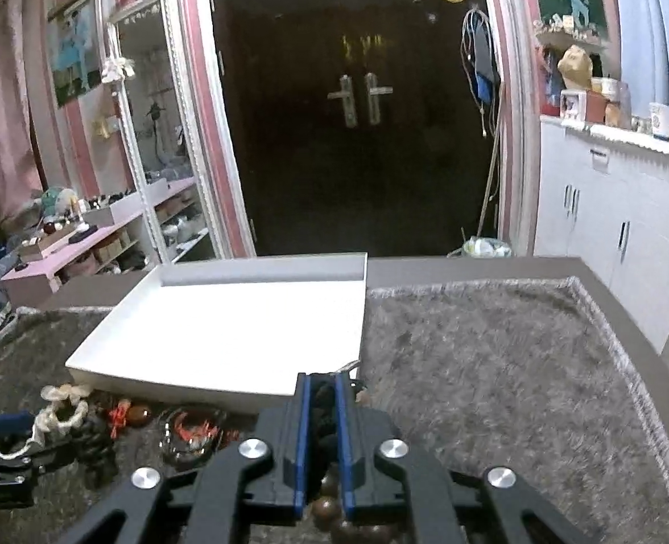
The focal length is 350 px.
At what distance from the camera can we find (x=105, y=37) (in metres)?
1.218

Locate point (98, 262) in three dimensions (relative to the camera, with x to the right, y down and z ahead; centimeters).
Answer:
(-112.7, -6.1, 140.7)

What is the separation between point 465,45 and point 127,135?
1.759 meters

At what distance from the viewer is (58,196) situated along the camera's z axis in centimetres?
161.3

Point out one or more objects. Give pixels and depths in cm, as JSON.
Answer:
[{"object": "dark door", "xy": [354, 104], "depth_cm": 163.2}, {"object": "grey fuzzy rug", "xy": [519, 372], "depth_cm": 28.4}]

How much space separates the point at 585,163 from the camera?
950 millimetres

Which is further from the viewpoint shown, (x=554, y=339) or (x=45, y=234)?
(x=45, y=234)

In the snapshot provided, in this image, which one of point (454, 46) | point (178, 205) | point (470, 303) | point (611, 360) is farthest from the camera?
point (178, 205)

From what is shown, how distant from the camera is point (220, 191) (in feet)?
5.568

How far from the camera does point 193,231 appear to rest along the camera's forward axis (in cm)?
225.7

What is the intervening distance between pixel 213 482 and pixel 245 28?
2.002 meters

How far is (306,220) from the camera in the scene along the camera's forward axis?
1.970 meters

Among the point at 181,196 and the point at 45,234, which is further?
the point at 181,196

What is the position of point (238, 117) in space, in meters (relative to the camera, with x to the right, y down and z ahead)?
(-0.512, -0.848, 1.727)

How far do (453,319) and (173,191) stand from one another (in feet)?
6.599

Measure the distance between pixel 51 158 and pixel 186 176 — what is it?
0.953 m

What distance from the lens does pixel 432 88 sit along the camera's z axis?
60.43 inches

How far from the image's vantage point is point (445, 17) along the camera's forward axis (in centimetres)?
134.7
